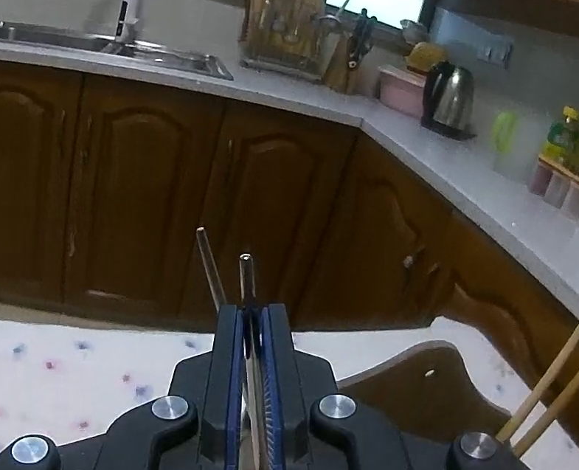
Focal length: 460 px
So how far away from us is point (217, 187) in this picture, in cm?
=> 112.5
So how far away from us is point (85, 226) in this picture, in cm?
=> 107.6
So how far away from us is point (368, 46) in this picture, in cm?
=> 137.3
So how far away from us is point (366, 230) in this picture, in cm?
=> 107.0
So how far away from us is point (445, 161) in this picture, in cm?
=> 96.7
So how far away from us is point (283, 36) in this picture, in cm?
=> 133.8
